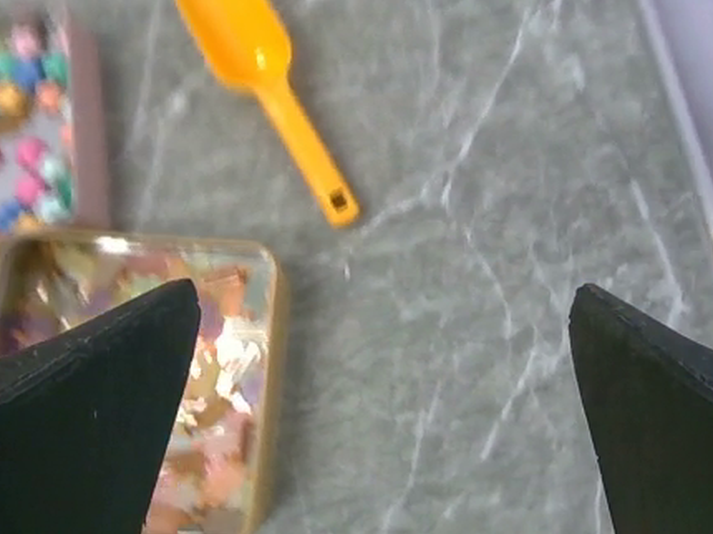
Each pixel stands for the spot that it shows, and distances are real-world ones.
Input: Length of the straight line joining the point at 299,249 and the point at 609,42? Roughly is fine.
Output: 29 cm
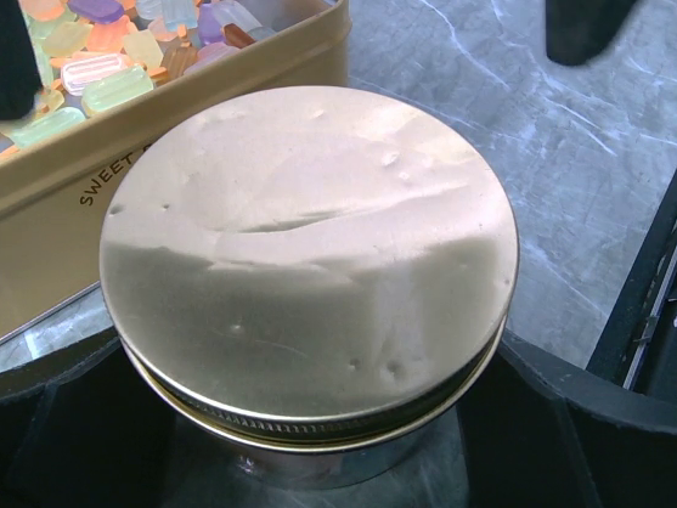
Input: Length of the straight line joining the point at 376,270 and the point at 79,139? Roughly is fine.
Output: 9 cm
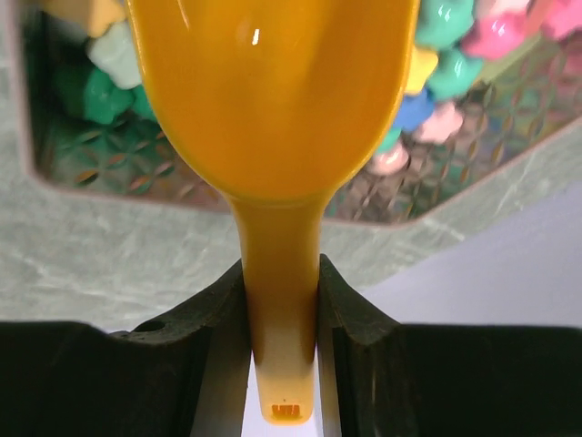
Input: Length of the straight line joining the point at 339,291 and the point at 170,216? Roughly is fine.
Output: 17 cm
